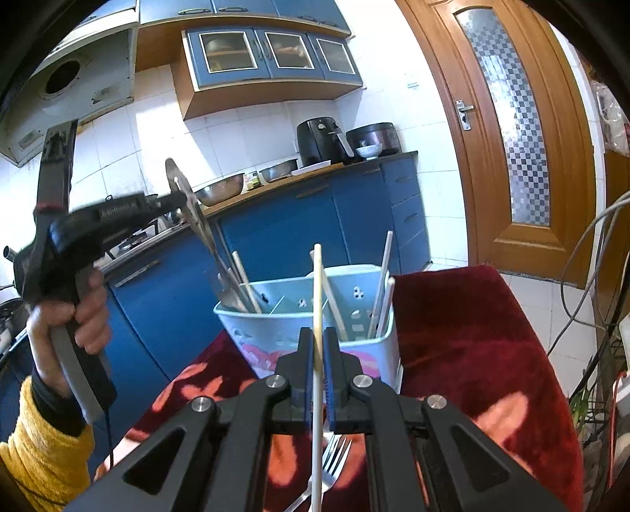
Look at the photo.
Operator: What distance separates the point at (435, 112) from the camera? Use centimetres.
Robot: 105.0
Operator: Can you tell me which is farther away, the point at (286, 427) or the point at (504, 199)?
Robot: point at (504, 199)
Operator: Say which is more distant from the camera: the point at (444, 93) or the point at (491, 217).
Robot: point at (491, 217)
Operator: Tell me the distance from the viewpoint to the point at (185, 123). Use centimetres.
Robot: 93.4
